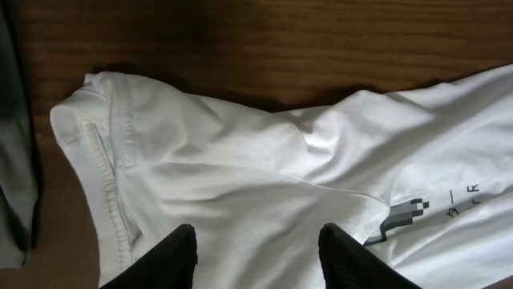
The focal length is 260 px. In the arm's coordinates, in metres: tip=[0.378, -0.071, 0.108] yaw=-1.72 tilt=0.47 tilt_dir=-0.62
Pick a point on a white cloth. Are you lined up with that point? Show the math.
White cloth: pixel (202, 161)
Going straight down, the gripper lands at: (224, 181)
Error right in the picture ≈ -0.017 m
Error up in the picture ≈ 0.017 m
Picture right, in the arm's axes = (cos(yaw), sin(yaw)) = (cos(-1.72), sin(-1.72)) = (-0.149, -0.989)
Picture up, in the arm's axes = (-sin(yaw), cos(yaw)) = (0.989, -0.149)
Move = error right · picture right + error up · picture up = -0.017 · (-0.149, -0.989) + 0.017 · (0.989, -0.149) = (0.019, 0.014) m
New position = tip + move = (0.378, -0.071) + (0.019, 0.014) = (0.397, -0.057) m
Distance to move = √(0.019² + 0.014²) = 0.024 m
Lined up (within 0.02 m)? 0.024 ≥ 0.02, so no
